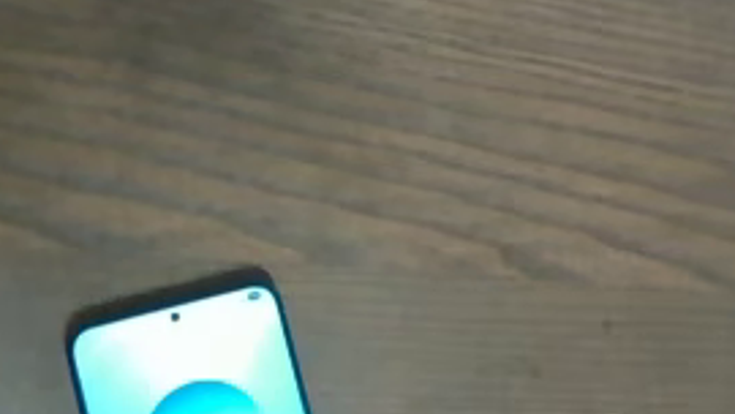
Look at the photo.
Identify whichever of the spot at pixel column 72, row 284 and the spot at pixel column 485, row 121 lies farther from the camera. the spot at pixel column 485, row 121
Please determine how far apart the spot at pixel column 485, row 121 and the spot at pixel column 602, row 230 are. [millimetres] about 66 mm
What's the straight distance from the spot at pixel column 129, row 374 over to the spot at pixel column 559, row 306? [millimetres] about 172 mm
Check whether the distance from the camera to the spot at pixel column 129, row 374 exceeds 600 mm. no
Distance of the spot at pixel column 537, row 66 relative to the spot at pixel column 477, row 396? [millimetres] about 137 mm
